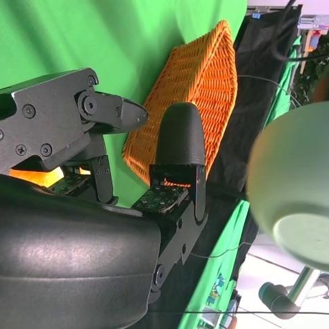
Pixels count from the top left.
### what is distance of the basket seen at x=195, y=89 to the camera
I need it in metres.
0.350 metres from the camera.

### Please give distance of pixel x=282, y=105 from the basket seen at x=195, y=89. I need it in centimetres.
Around 83.7 centimetres, point to point.

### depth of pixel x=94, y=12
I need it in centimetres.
Roughly 28.2 centimetres.

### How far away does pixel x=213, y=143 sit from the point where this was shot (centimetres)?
That's 50.5 centimetres.

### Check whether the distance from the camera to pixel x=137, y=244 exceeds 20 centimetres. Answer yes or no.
no

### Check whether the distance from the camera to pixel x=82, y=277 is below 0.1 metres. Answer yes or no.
yes

